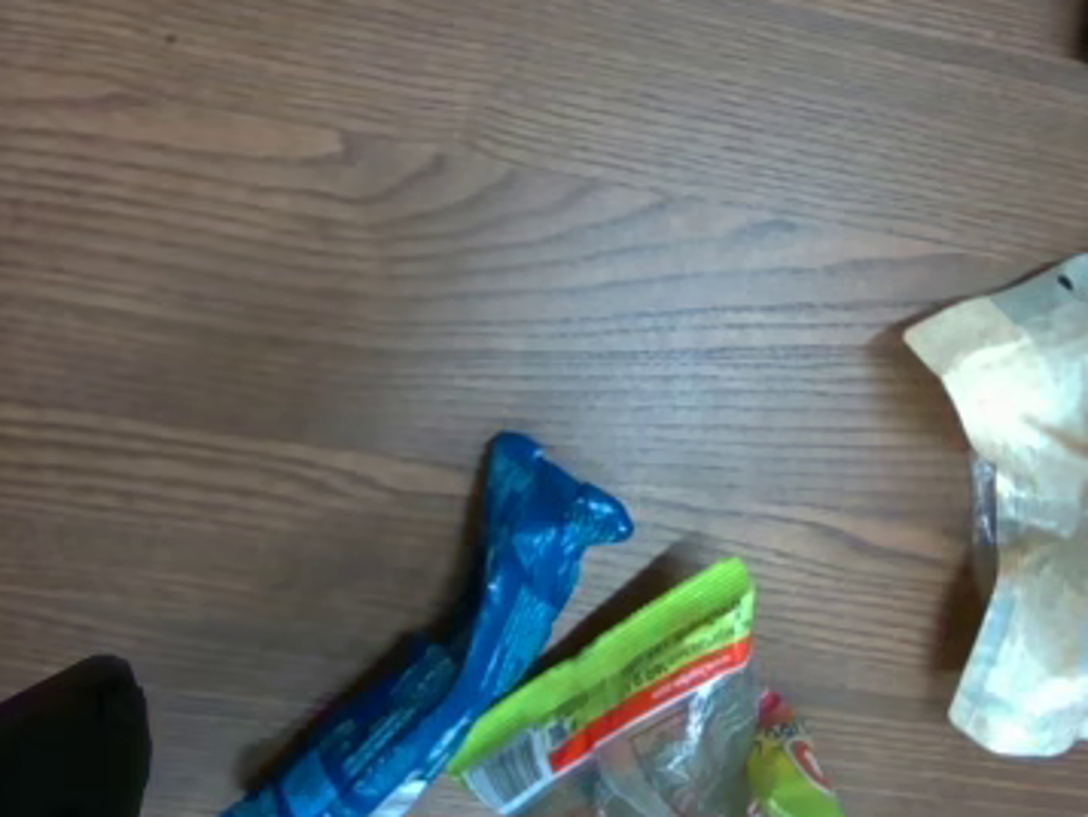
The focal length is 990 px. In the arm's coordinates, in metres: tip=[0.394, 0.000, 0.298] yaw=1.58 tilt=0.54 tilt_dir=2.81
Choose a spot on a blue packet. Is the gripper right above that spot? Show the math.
Blue packet: pixel (333, 800)
Going straight down, the gripper lands at: (504, 491)
Gap right in the image ≈ -0.057 m
Gap up in the image ≈ -0.106 m
Image right, in the arm's axes = (cos(yaw), sin(yaw)) = (cos(1.58), sin(1.58)) = (-0.009, 1.000)
Image up, in the arm's axes = (-sin(yaw), cos(yaw)) = (-1.000, -0.009)
Move = gap right × image right + gap up × image up = -0.057 × (-0.009, 1.000) + (-0.106) × (-1.000, -0.009) = (0.107, -0.056) m
Goal = tip + move = (0.394, 0.000) + (0.107, -0.056) = (0.501, -0.056) m
Length of the move = √(0.107² + (-0.056)²) = 0.121 m
Lined up (within 0.02 m)? 0.121 ≥ 0.02, so no
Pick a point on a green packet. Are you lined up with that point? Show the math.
Green packet: pixel (638, 757)
Going straight down, the gripper lands at: (504, 491)
Gap right in the image ≈ 0.047 m
Gap up in the image ≈ -0.090 m
Image right, in the arm's axes = (cos(yaw), sin(yaw)) = (cos(1.58), sin(1.58)) = (-0.009, 1.000)
Image up, in the arm's axes = (-sin(yaw), cos(yaw)) = (-1.000, -0.009)
Move = gap right × image right + gap up × image up = 0.047 × (-0.009, 1.000) + (-0.090) × (-1.000, -0.009) = (0.090, 0.048) m
Goal = tip + move = (0.394, 0.000) + (0.090, 0.048) = (0.484, 0.048) m
Length of the move = √(0.090² + 0.048²) = 0.102 m
Lined up (within 0.02 m)? 0.102 ≥ 0.02, so no
